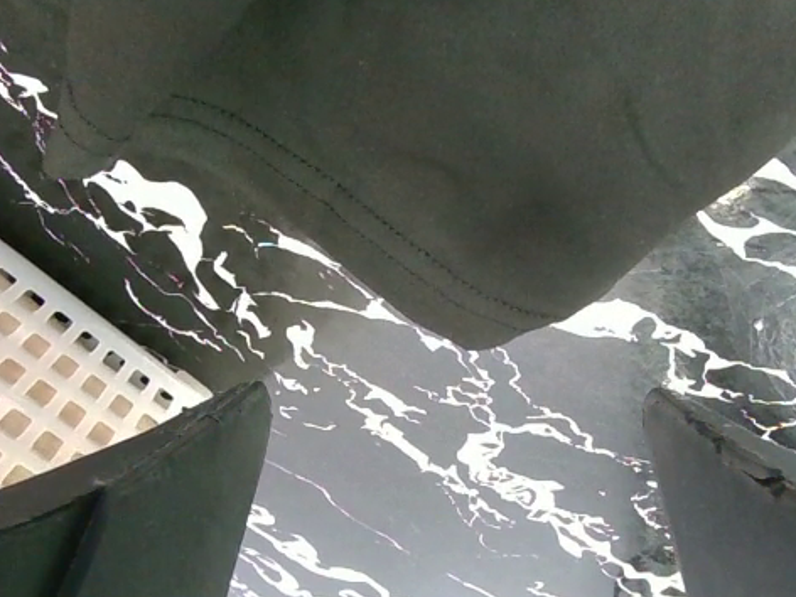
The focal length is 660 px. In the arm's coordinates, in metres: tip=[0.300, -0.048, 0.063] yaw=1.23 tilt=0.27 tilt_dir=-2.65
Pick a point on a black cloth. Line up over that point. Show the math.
Black cloth: at (486, 100)
Where the gripper would land: (491, 283)
Offset right in the image ≈ -0.004 m
Offset up in the image ≈ 0.052 m
Image right, in the arm's axes = (cos(yaw), sin(yaw)) = (cos(1.23), sin(1.23)) = (0.334, 0.942)
Image up, in the arm's axes = (-sin(yaw), cos(yaw)) = (-0.942, 0.334)
Move = offset right * image right + offset up * image up = -0.004 * (0.334, 0.942) + 0.052 * (-0.942, 0.334) = (-0.050, 0.014) m
Target = tip + move = (0.300, -0.048) + (-0.050, 0.014) = (0.250, -0.034) m
Length of the move = sqrt((-0.050)^2 + 0.014^2) = 0.052 m
Lined up to begin with (within 0.02 m)? 0.052 >= 0.02, so no
